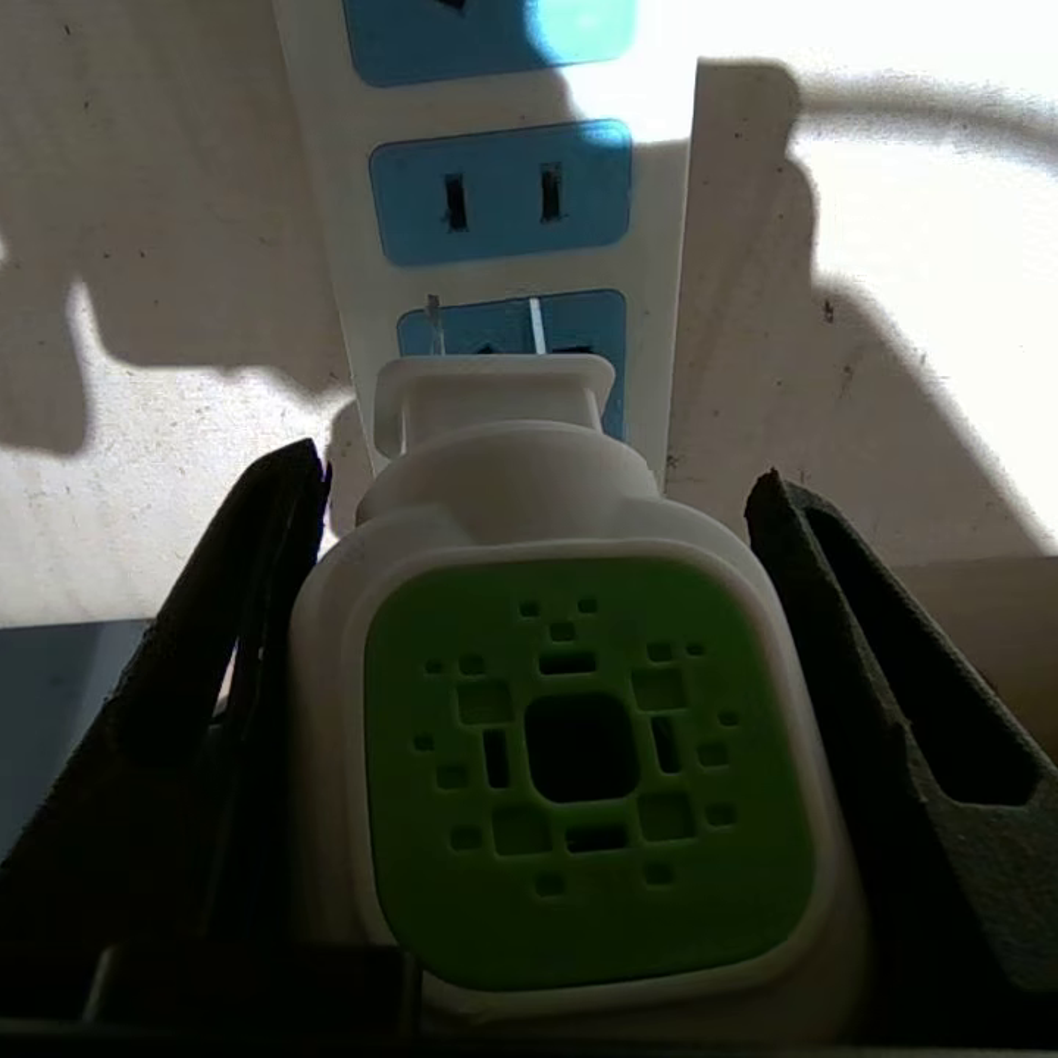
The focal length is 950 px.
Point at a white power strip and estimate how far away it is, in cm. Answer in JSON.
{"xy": [631, 90], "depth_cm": 12.3}
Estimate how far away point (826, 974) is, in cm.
7.2
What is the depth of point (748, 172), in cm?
15.6
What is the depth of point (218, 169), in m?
0.147
